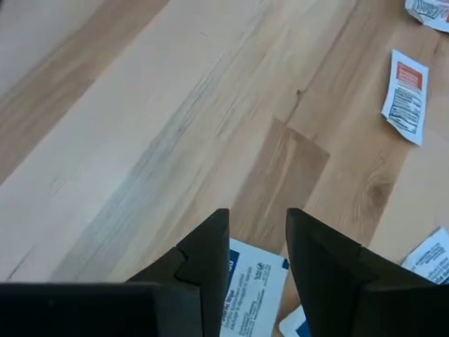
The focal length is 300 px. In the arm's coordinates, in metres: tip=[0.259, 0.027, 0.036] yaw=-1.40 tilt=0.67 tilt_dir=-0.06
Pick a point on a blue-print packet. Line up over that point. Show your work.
Blue-print packet: at (244, 295)
Where the gripper would land: (235, 237)
Error right in the image ≈ 0.005 m
Error up in the image ≈ -0.028 m
Image right, in the arm's axes = (cos(yaw), sin(yaw)) = (cos(-1.40), sin(-1.40)) = (0.170, -0.985)
Image up, in the arm's axes = (-sin(yaw), cos(yaw)) = (0.985, 0.170)
Move = error right × image right + error up × image up = 0.005 × (0.170, -0.985) + (-0.028) × (0.985, 0.170) = (-0.027, -0.010) m
Goal = tip + move = (0.259, 0.027) + (-0.027, -0.010) = (0.232, 0.017) m
Length of the move = √((-0.027)² + (-0.010)²) = 0.029 m
Lined up to begin with (within 0.02 m)? 0.029 ≥ 0.02, so no
